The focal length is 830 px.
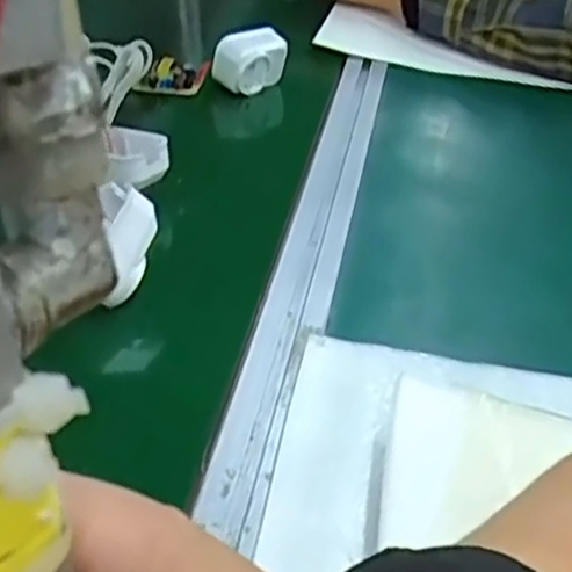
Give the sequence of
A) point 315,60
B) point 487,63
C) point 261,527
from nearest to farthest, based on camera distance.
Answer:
point 261,527 < point 487,63 < point 315,60

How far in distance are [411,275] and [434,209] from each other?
94 millimetres

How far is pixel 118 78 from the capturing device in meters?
0.696

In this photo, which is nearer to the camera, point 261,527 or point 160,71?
point 261,527

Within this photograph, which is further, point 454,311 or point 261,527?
point 454,311

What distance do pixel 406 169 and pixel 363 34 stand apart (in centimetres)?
29.4

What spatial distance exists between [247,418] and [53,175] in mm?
342

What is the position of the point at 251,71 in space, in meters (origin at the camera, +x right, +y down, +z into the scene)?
(-0.032, -0.195, 0.768)

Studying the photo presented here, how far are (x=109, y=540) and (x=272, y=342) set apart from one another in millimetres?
376

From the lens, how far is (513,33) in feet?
2.728

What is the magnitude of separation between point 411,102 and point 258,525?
52.0 cm

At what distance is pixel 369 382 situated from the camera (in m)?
0.439

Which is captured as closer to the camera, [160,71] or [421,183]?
[421,183]

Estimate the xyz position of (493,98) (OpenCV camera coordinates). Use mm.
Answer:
(195, -176, 805)

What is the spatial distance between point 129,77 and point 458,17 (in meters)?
0.349

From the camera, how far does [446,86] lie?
836mm

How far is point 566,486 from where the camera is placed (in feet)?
0.915

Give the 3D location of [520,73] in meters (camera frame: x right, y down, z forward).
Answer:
(0.228, -0.206, 0.838)

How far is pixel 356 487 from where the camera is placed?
1.261ft

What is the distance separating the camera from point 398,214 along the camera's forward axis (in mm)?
621

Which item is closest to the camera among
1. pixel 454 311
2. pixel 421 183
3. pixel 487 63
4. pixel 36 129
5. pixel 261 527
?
pixel 36 129

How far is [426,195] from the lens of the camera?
645 millimetres

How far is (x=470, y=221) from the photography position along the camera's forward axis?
2.035 ft
